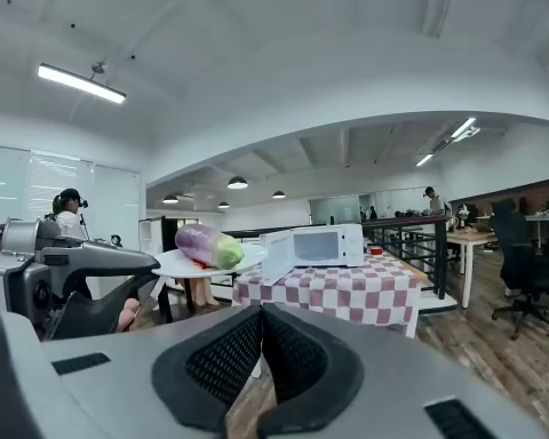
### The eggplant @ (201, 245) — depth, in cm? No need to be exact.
Approximately 18 cm

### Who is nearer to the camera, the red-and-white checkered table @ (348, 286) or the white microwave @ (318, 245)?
The red-and-white checkered table

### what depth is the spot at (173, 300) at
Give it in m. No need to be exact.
Approximately 2.15 m

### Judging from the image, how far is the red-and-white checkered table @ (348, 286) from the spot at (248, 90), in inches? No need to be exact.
Approximately 108 in

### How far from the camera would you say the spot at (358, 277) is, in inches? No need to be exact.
Approximately 30 in

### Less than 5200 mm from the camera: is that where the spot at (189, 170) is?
Yes

